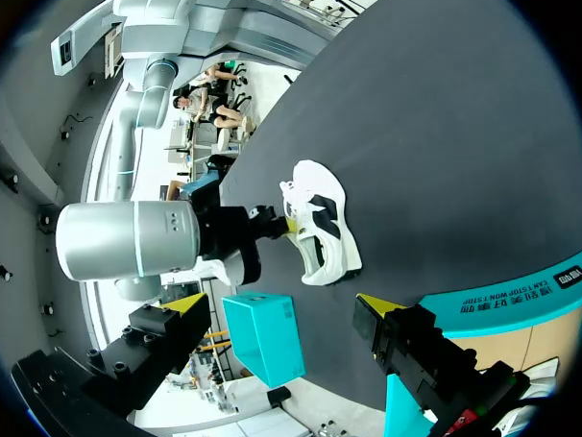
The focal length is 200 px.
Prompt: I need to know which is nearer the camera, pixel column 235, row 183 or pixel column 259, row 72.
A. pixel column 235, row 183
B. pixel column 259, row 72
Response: A

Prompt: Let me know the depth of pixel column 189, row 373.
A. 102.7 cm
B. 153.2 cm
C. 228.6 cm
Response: C

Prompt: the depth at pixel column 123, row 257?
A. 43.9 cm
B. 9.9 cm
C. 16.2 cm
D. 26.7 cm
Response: C

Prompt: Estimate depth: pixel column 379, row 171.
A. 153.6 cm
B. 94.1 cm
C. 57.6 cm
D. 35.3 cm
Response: D

